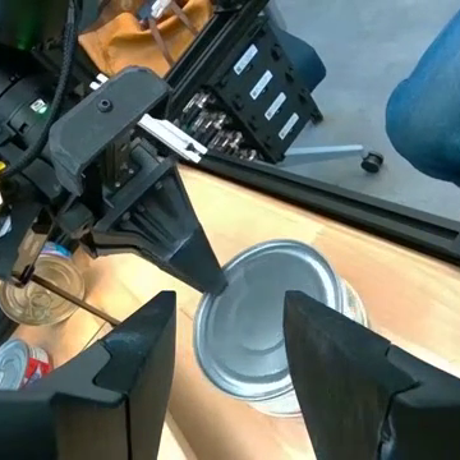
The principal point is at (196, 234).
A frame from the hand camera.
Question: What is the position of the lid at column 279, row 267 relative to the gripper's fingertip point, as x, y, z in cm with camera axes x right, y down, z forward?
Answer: (3.4, -0.1, 11.4)

